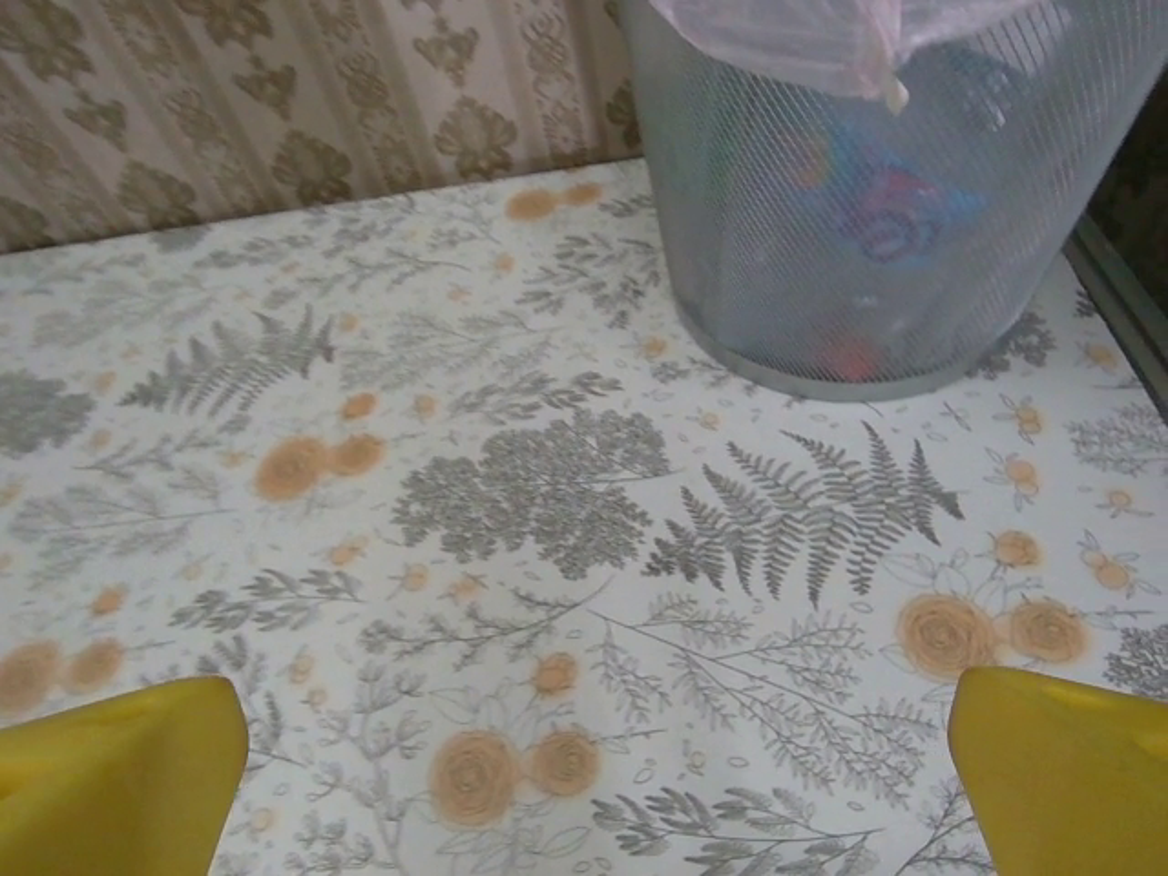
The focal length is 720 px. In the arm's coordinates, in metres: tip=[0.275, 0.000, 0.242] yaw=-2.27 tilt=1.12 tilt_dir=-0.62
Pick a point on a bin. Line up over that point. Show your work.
Bin: at (862, 241)
Going straight down, the gripper lands: below the picture
Gap right in the picture ≈ 0.102 m
Gap up in the picture ≈ 0.224 m
Picture right, in the arm's axes = (cos(yaw), sin(yaw)) = (cos(-2.27), sin(-2.27)) = (-0.644, -0.765)
Picture up, in the arm's axes = (-sin(yaw), cos(yaw)) = (0.765, -0.644)
Move = gap right × picture right + gap up × picture up = 0.102 × (-0.644, -0.765) + 0.224 × (0.765, -0.644) = (0.106, -0.222) m
Target = tip + move = (0.275, 0.000) + (0.106, -0.222) = (0.381, -0.222) m
Distance to move = √(0.106² + (-0.222)²) = 0.246 m
Already lined up (within 0.02 m)? 0.246 ≥ 0.02, so no
